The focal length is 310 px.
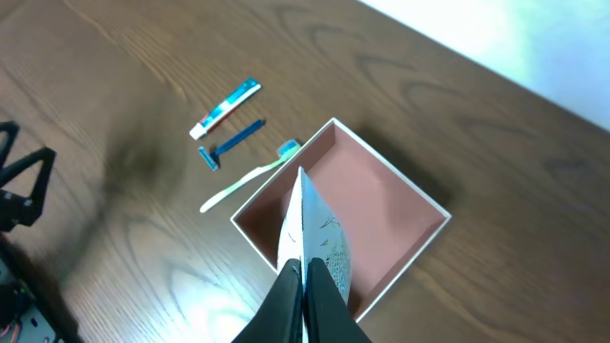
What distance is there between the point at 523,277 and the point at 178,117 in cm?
58.5

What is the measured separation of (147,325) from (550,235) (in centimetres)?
58.8

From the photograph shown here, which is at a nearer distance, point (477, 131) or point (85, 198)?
point (477, 131)

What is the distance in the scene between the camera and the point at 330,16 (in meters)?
0.568

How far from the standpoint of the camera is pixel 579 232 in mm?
413

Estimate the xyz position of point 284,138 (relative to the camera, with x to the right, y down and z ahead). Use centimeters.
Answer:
(-2.9, -5.2, 51.2)

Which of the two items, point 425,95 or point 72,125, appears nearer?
point 425,95

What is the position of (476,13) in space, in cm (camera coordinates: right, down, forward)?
(24.7, -22.2, 43.4)

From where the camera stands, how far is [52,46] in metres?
0.646

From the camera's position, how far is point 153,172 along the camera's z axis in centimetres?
52.7

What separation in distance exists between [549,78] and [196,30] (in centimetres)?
60.2

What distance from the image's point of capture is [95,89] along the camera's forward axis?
1.957ft

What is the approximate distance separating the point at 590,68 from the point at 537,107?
0.086m

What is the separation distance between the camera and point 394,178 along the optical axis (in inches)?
15.84

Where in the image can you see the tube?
(319, 233)

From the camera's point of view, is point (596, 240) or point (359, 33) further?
point (359, 33)

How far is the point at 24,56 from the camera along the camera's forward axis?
2.127 ft

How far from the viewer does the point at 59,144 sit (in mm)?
572
